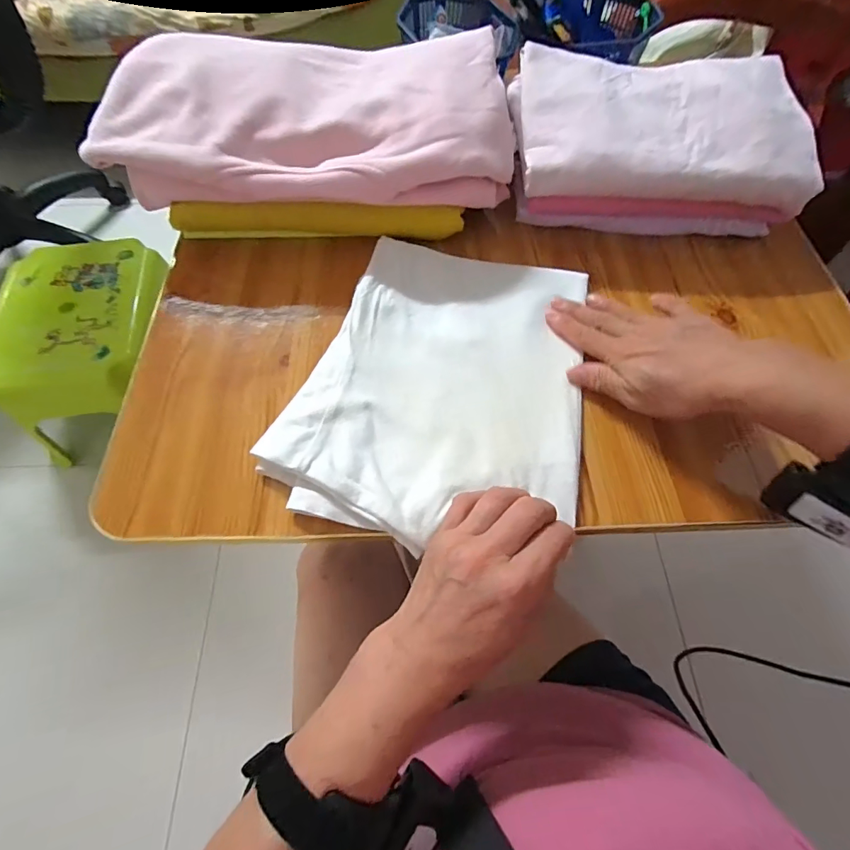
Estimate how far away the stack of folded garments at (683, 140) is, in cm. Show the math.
Edge pixels: (516, 136), (817, 150)
True size ≈ 29.5 cm
Apparent size = √((817 - 516)² + (150 - 136)²) = 301 px
Focal length ≈ 440 px
Distance = focal length · true size / apparent size = 440 · 29.5 / 301 = 43.1 cm
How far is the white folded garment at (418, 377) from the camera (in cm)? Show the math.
Edge pixels: (250, 449), (581, 447)
True size ≈ 25.4 cm
Apparent size = √((581 - 250)² + (449 - 447)²) = 331 px
Distance = focal length · true size / apparent size = 440 · 25.4 / 331 = 33.8 cm
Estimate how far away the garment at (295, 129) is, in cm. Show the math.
Edge pixels: (78, 149), (515, 143)
True size ≈ 39.3 cm
Apparent size = √((515 - 78)² + (149 - 143)²) = 437 px
Distance = focal length · true size / apparent size = 440 · 39.3 / 437 = 39.6 cm
